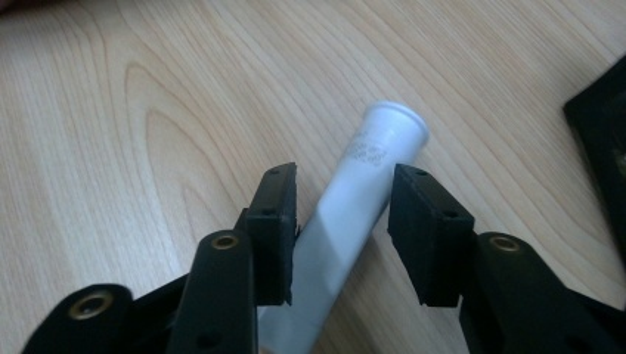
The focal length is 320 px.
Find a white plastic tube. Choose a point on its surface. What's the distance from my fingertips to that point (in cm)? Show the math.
Where the fingertips would meet: at (337, 195), depth ≈ 11.2 cm
White plastic tube: at (384, 139), depth ≈ 9.8 cm
Forward = object depth - fingertip depth = 9.8 - 11.2 = -1.4 cm
Right of the fingertips ≈ 1.3 cm
Down from the fingertips ≈ -1.8 cm
Straight-line distance = √(forward² + right² + down²) = √((-1.4)² + 1.3² + (-1.8)²) = 2.6 cm
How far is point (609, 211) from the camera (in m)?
0.126
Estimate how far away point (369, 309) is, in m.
0.112
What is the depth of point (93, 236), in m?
0.116
